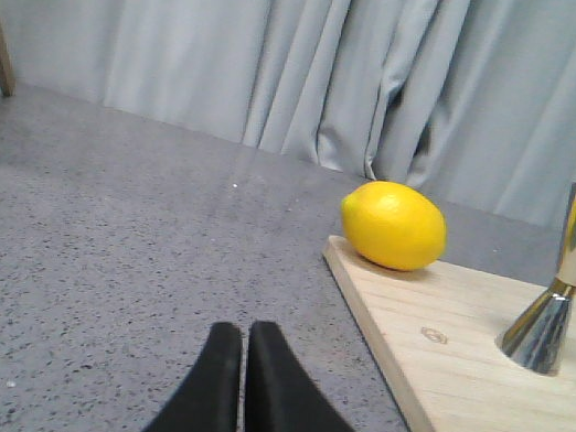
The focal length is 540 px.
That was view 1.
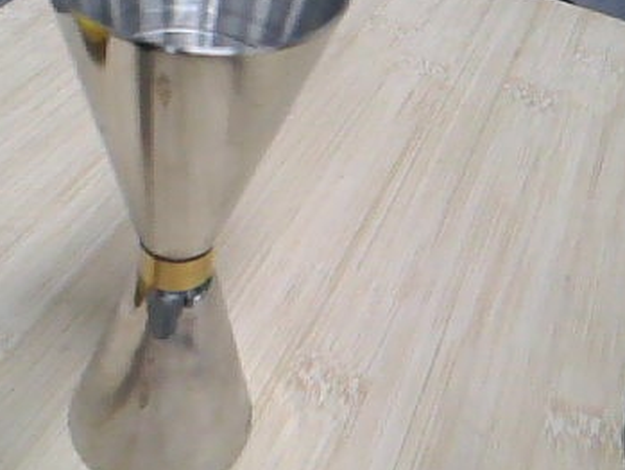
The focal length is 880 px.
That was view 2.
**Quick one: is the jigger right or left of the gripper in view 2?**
left

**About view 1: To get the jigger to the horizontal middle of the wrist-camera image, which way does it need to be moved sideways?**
left

